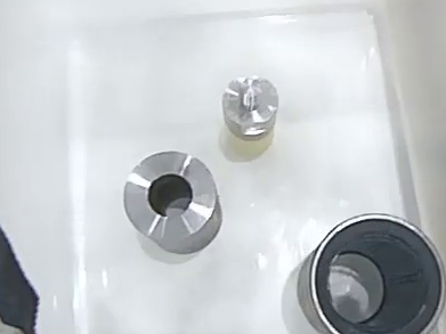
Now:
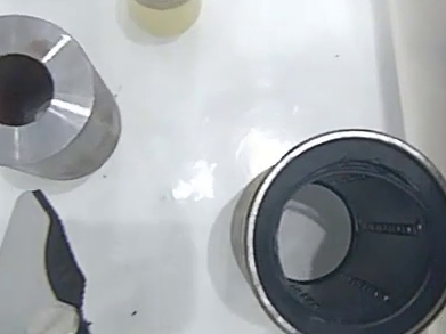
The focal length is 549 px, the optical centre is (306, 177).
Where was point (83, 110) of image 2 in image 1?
[208, 208]
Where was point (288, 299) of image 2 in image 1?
[335, 318]
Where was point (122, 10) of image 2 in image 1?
[224, 140]
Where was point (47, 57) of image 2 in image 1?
[188, 176]
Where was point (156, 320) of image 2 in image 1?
out of view
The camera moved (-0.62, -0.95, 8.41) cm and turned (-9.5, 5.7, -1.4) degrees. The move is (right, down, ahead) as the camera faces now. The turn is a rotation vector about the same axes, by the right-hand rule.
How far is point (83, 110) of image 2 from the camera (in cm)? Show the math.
Same point in image 1: (208, 208)
Lens distortion: small
Without the rotation = (208, 208) rotated by (9.5, -5.7, 1.4) degrees = (150, 113)
Shift in x = 150 - 83 = 67 px
Pixels from centre = 150 - 306 = -156 px
Depth = (focal length × move right - pixels from centre × move ahead) / shift = (549 × (-0.62) - (-156) × 8.41) / 67 = (-340.38 - (-1311.96)) / 67 = 971.58 / 67 = 14.5 cm
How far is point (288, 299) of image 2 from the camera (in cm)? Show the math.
Same point in image 1: (335, 318)
Lens distortion: small
Without the rotation = (335, 318) rotated by (9.5, -5.7, 1.4) degrees = (278, 224)
Shift in y = 224 - 299 = -75 px
Pixels from centre = 224 - 177 = 47 px
Depth = (focal length × move down - pixels from centre × move ahead) / shift = (549 × (-0.95) - 47 × 8.41) / (-75) = (-521.55 - 395.27) / (-75) = -916.82 / (-75) = 12.2 cm
